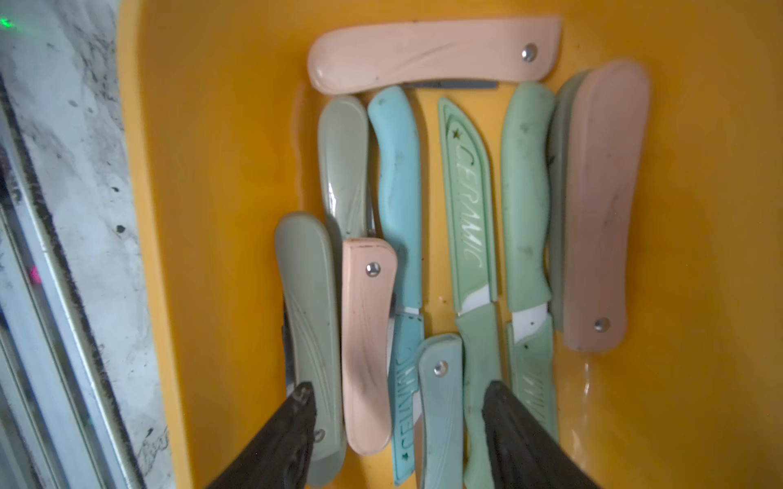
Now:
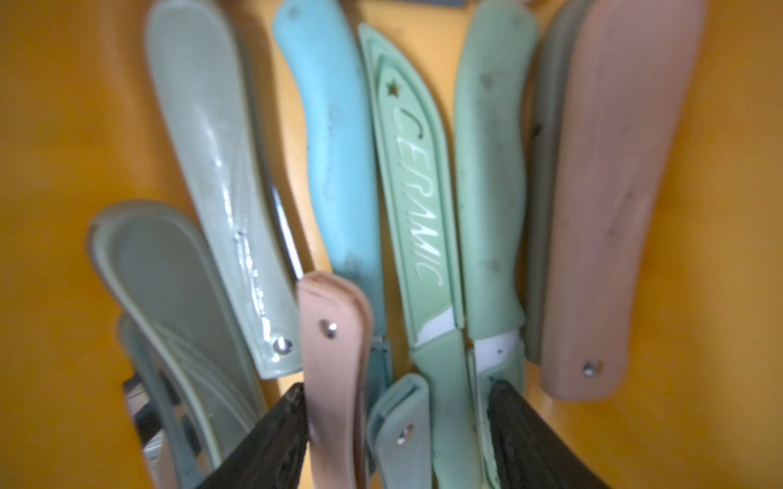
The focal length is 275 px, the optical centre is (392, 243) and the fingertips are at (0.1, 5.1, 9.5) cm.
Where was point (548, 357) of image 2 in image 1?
[567, 321]
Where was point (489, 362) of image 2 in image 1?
[525, 332]
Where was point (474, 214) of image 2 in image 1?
[515, 213]
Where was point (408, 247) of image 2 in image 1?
[459, 238]
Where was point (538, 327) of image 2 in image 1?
[560, 299]
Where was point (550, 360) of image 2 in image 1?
[568, 322]
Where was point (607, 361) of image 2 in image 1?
[611, 319]
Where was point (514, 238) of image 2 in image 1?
[542, 230]
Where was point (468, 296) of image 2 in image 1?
[506, 275]
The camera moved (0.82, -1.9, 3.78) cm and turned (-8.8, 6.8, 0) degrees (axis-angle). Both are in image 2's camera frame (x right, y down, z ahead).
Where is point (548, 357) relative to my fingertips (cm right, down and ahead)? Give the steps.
In image 1: (567, 321)
Lens distortion: small
Without the rotation = (567, 321) rotated by (8.8, -6.8, 0) degrees = (520, 273)
Shift in y = 273 − 357 = -84 px
Pixels from centre = 273 − 243 = 30 px
Depth = (focal length × move down − pixels from centre × move ahead) ÷ shift = (275 × (-1.9) − 30 × 3.78) ÷ (-84) = (-522.5 − 113.4) ÷ (-84) = -635.9 ÷ (-84) = 7.6 cm
Right of the camera ≈ 4.3 cm
Down from the camera ≈ 2.9 cm
From the fingertips = (right, down, depth) − fingertips = (4.3, 2.9, 7.6) − (0.1, 5.1, 9.5) = (4.2, -2.2, -1.9) cm
Would closing now pinch that exact spot? no
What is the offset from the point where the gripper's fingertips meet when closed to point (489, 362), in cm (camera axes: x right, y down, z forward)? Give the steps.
In image 1: (525, 332)
Lens distortion: small
Without the rotation = (525, 332) rotated by (8.8, -6.8, 0) degrees = (483, 284)
Shift in y = 284 − 362 = -78 px
Pixels from centre = 284 − 243 = 41 px
Depth = (focal length × move down − pixels from centre × move ahead) ÷ shift = (275 × (-1.9) − 41 × 3.78) ÷ (-78) = (-522.5 − 154.98) ÷ (-78) = -677.48 ÷ (-78) = 8.7 cm
Right of the camera ≈ 3.1 cm
Down from the camera ≈ 3.5 cm
From the fingertips = (right, down, depth) − fingertips = (3.1, 3.5, 8.7) − (0.1, 5.1, 9.5) = (3.0, -1.6, -0.8) cm
Would closing now pinch that exact spot? maybe
